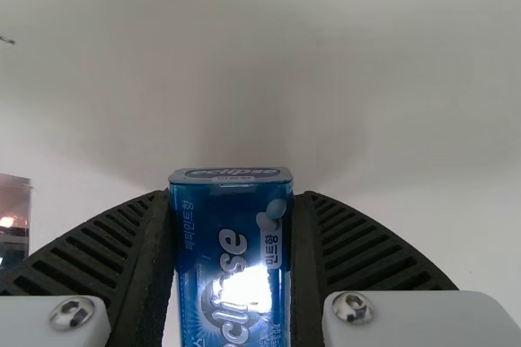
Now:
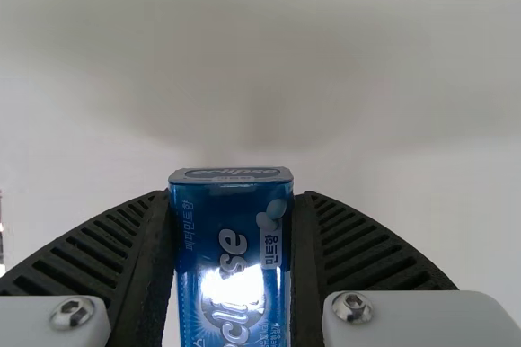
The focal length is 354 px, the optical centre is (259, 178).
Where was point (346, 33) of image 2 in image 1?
[469, 23]
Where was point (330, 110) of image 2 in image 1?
[441, 109]
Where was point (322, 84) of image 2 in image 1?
[436, 80]
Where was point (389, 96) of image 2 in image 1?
[506, 99]
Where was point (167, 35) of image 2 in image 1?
[263, 4]
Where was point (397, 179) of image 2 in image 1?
[502, 191]
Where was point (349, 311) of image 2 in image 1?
on the gripper
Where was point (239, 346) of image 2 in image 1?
moved
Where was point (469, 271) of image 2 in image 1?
out of view
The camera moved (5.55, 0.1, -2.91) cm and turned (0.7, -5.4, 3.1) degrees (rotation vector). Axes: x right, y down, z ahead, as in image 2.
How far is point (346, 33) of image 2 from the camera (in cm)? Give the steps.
In image 1: (469, 23)
Lens distortion: small
Corrected for the turn = (469, 23) rotated by (-0.7, 5.4, -3.1) degrees = (506, 6)
Disparity in x = 506 - 346 = 160 px
Pixels from centre = 506 - 259 = 247 px
Depth = (focal length × move right - pixels from centre × move ahead) / disparity = (354 × 5.55 - 247 × (-2.91)) / 160 = (1964.7 - (-718.77)) / 160 = 2683.47 / 160 = 16.8 cm
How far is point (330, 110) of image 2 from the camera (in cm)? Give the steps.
In image 1: (441, 109)
Lens distortion: small
Corrected for the turn = (441, 109) rotated by (-0.7, 5.4, -3.1) degrees = (481, 99)
Disparity in x = 481 - 330 = 151 px
Pixels from centre = 481 - 259 = 222 px
Depth = (focal length × move right - pixels from centre × move ahead) / disparity = (354 × 5.55 - 222 × (-2.91)) / 151 = (1964.7 - (-646.02)) / 151 = 2610.72 / 151 = 17.3 cm
